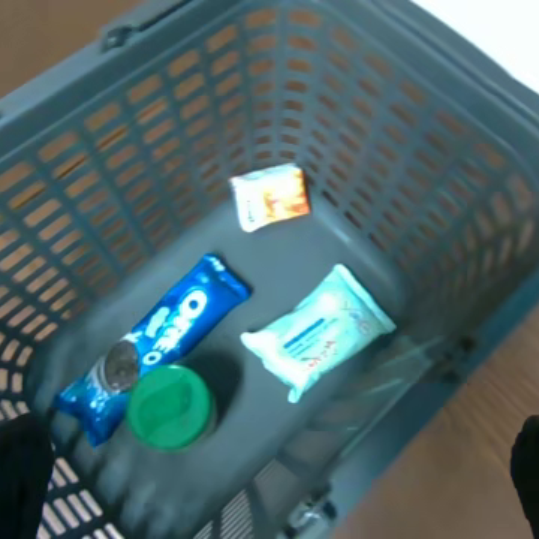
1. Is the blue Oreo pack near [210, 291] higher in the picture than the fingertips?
yes
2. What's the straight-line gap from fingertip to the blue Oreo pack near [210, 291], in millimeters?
391 millimeters
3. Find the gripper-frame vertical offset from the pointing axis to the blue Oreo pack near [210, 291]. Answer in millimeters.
down 158 millimeters
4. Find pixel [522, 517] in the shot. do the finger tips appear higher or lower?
higher
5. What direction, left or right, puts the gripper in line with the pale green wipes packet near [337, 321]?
right
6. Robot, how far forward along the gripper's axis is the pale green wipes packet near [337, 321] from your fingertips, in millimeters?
335 millimeters
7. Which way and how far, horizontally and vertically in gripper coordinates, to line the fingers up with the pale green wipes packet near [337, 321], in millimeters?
right 57 millimeters; down 182 millimeters
